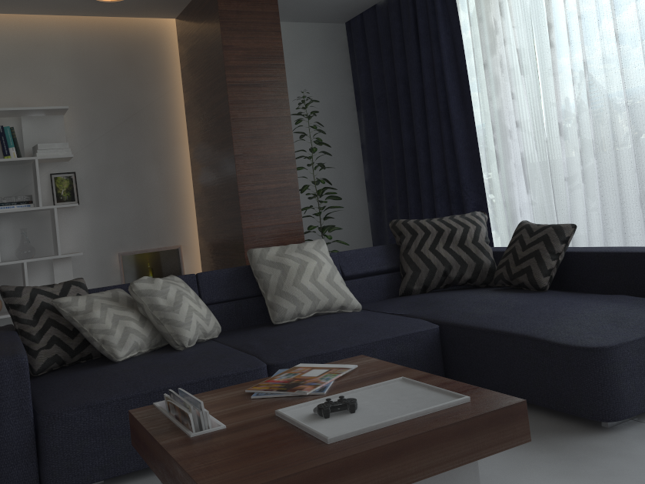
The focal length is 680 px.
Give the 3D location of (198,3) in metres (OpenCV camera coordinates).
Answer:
(-0.92, -1.76, 4.90)

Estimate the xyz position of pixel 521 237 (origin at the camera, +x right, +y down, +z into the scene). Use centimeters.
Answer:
(106, -3, 363)

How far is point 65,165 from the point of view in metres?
5.21

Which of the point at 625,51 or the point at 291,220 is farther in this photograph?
the point at 291,220

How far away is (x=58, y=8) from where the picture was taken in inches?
192

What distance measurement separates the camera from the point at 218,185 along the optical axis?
495cm

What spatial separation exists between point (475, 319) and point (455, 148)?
2.30 meters

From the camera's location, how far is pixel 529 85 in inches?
173

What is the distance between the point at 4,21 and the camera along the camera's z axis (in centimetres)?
500

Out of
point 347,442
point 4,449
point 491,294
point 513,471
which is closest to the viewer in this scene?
point 347,442

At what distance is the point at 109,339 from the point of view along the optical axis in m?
2.89

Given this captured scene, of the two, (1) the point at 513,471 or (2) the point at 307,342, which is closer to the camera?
(1) the point at 513,471

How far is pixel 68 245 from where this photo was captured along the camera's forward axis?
5.22 meters

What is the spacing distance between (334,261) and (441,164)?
5.80 ft

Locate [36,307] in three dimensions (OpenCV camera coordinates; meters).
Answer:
(-1.22, 0.27, 2.95)

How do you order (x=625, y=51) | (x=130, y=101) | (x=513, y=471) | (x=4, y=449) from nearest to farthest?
(x=513, y=471) → (x=4, y=449) → (x=625, y=51) → (x=130, y=101)

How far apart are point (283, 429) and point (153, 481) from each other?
37.4 inches

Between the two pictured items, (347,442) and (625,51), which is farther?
(625,51)

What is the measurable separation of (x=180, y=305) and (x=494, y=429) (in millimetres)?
1790

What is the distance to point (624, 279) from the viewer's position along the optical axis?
3.18 meters

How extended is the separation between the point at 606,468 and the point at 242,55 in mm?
3503

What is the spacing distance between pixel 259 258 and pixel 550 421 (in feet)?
5.35

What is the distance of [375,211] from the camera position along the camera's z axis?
616 centimetres
